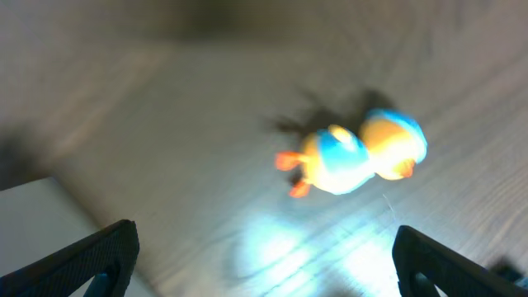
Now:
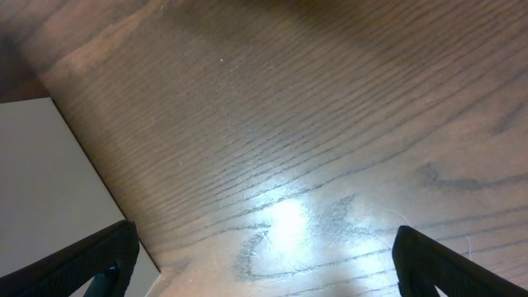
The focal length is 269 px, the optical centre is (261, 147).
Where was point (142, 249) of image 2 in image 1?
[143, 285]
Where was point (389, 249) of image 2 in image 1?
[332, 222]
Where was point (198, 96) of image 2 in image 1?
[162, 147]
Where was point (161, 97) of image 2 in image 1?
[135, 155]
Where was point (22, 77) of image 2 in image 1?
[26, 168]
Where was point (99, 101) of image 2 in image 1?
[89, 170]
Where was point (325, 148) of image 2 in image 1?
[260, 159]
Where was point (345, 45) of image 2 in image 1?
[251, 88]
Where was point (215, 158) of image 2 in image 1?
[185, 189]
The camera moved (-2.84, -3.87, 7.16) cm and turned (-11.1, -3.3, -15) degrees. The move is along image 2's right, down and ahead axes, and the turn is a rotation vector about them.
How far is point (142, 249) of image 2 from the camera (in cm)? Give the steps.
Match in image 1: (143, 285)
Lens distortion: small
With the camera's turn undone = (143, 285) rotated by (11.1, 3.3, 15) degrees = (145, 193)
Parallax in y = 193 - 249 = -56 px
Pixels from centre = 193 - 147 = 46 px
Depth = (focal length * move down - pixels from centre * move ahead) / parallax = (269 * (-3.87) - 46 * 7.16) / (-56) = (-1041.03 - 329.36) / (-56) = -1370.39 / (-56) = 24.5 cm
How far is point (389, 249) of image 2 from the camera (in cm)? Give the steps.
Match in image 1: (332, 222)
Lens distortion: small
With the camera's turn undone = (332, 222) rotated by (11.1, 3.3, 15) degrees = (331, 186)
Parallax in y = 186 - 249 = -63 px
Pixels from centre = 186 - 147 = 39 px
Depth = (focal length * move down - pixels from centre * move ahead) / parallax = (269 * (-3.87) - 39 * 7.16) / (-63) = (-1041.03 - 279.24) / (-63) = -1320.27 / (-63) = 21.0 cm
